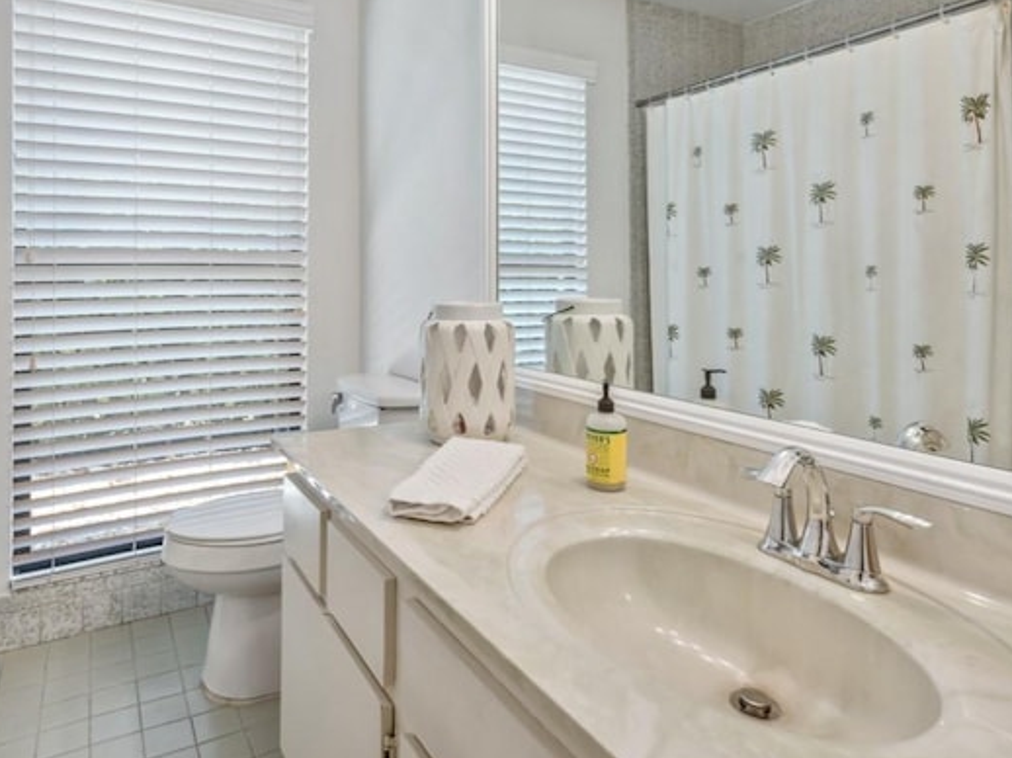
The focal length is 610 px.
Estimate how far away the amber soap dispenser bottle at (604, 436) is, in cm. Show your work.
Endpoints: (606, 381), (606, 491)
Real span: about 18.2 cm
Span in pixels = 491 - 381 = 110 px
Depth = focal length * real span / span in pixels = 610 * 18.2 / 110 = 100.9 cm
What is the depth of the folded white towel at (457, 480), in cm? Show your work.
Endpoints: (389, 513), (524, 447)
Real span: about 23.4 cm
Span in pixels = sqrt((524 - 389)^2 + (513 - 447)^2) = 150 px
Depth = focal length * real span / span in pixels = 610 * 23.4 / 150 = 95.2 cm
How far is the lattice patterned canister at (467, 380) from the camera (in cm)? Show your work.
Endpoints: (469, 302), (469, 437)
Real span: about 27.6 cm
Span in pixels = 437 - 302 = 135 px
Depth = focal length * real span / span in pixels = 610 * 27.6 / 135 = 124.7 cm
